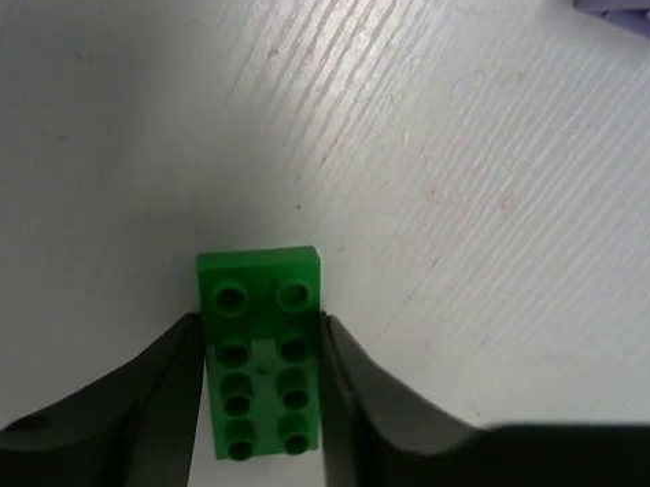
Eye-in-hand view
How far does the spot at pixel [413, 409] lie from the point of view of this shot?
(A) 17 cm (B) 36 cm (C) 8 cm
C
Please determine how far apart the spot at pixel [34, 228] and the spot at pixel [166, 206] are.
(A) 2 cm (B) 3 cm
B
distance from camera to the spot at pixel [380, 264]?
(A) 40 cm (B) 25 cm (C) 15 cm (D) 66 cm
C
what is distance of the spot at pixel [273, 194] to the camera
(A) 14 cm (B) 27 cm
A
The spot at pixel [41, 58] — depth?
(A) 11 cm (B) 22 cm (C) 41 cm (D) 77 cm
A
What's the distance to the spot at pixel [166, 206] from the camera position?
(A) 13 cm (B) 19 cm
A
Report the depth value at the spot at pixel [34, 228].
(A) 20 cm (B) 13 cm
B
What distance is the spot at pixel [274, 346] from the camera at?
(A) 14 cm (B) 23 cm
A
